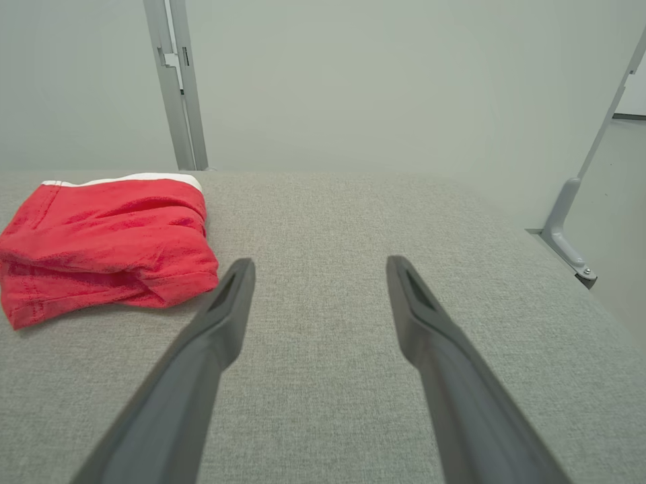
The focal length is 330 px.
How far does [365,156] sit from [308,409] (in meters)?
0.71

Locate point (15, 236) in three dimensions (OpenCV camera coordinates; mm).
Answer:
(-218, -4, 222)

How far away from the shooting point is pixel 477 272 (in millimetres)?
315

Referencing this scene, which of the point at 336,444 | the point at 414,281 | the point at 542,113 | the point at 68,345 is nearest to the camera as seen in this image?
the point at 414,281

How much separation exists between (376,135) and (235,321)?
2.545 ft

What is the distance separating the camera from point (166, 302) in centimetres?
23.2

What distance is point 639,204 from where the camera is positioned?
5.285 feet

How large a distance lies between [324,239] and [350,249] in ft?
0.09

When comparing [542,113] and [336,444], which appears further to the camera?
[542,113]

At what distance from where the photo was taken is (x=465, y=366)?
2.78 inches

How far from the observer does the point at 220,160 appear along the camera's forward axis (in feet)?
2.66

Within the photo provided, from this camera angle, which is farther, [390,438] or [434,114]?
[434,114]

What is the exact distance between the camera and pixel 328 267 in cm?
30.2

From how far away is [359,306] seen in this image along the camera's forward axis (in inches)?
10.48

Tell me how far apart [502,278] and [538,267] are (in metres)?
0.06

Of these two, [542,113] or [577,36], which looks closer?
[577,36]

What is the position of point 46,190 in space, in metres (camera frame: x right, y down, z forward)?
(-0.256, -0.048, 0.293)

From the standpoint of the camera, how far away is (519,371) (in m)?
0.23

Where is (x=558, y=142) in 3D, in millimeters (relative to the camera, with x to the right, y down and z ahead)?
(580, -245, 828)

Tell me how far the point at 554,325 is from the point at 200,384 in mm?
295

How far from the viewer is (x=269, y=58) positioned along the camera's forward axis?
0.69 metres

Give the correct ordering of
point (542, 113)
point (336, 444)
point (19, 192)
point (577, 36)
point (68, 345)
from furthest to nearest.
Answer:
1. point (542, 113)
2. point (577, 36)
3. point (19, 192)
4. point (68, 345)
5. point (336, 444)

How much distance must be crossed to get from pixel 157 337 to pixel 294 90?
0.64 metres
